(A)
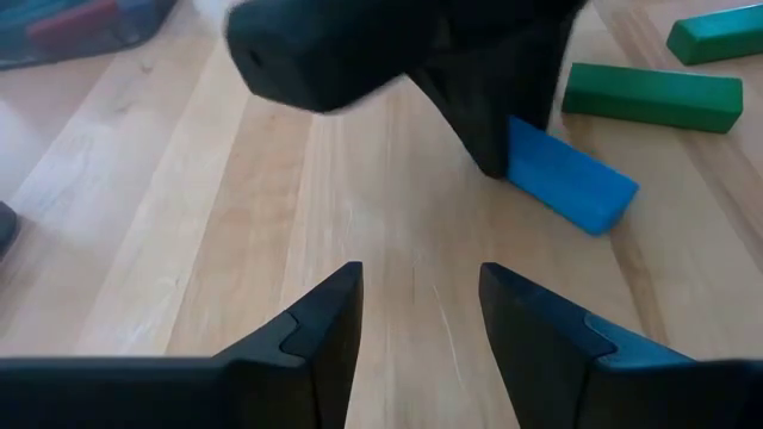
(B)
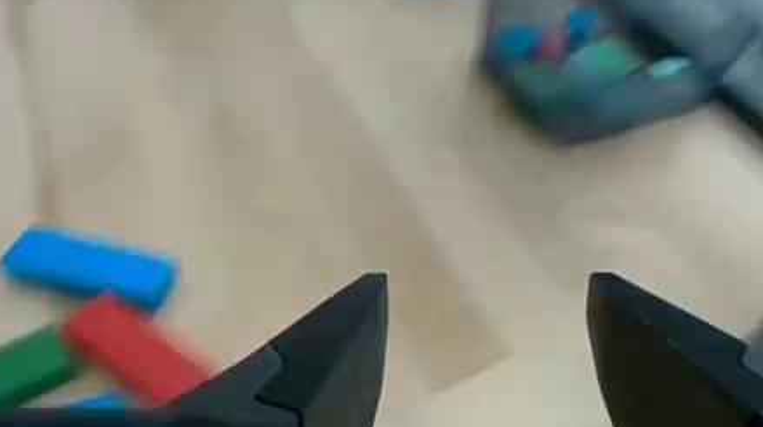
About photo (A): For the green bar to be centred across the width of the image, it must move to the left.
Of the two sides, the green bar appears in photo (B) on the left.
